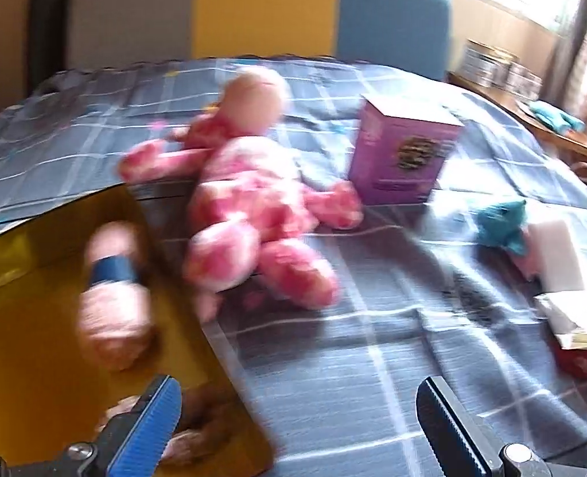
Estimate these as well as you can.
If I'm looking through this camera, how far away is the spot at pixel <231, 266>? 20.8 cm
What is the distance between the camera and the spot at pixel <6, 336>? 21.9 cm
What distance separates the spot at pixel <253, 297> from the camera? 28.1 cm
